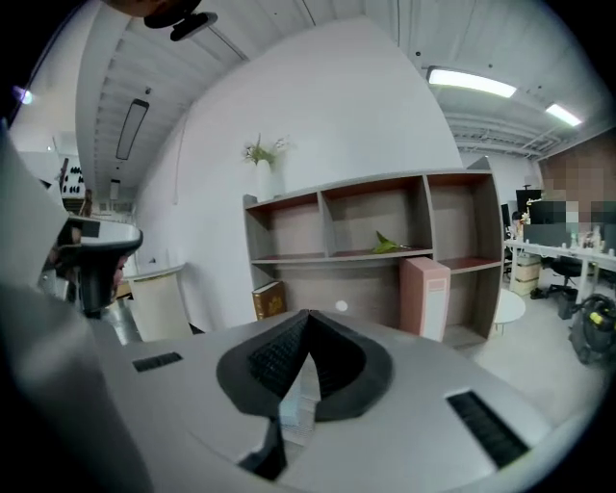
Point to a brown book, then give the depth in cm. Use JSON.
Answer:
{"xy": [269, 300], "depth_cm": 54.1}

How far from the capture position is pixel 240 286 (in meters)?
0.774

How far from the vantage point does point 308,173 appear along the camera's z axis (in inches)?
22.72

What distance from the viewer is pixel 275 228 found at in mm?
641

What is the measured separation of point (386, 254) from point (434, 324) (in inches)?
8.24

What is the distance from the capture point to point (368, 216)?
1.661ft

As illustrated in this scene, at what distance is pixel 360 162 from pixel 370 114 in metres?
0.234

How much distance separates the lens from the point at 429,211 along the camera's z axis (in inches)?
12.63

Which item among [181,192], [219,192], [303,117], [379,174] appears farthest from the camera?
[181,192]

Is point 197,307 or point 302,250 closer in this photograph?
point 302,250

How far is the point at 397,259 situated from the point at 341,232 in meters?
0.228

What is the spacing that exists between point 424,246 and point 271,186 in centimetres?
59.8

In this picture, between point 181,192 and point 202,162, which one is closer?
point 202,162

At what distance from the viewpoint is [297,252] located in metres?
0.612

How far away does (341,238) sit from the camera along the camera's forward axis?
545 millimetres

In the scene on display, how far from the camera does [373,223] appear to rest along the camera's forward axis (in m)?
0.501

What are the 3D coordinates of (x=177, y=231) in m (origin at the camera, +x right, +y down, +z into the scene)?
(-1.231, -0.094, 1.043)

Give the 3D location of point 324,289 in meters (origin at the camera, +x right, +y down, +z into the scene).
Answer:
(0.052, 0.197, 0.583)
